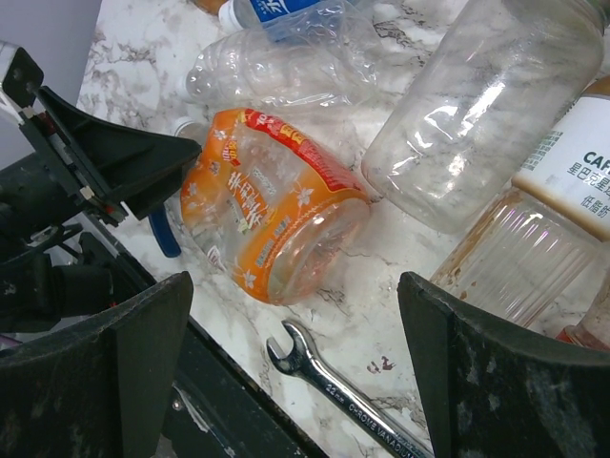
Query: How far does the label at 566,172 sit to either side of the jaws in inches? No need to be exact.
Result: right 5
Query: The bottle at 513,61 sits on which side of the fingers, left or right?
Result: right
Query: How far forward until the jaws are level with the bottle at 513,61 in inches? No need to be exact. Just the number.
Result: 3
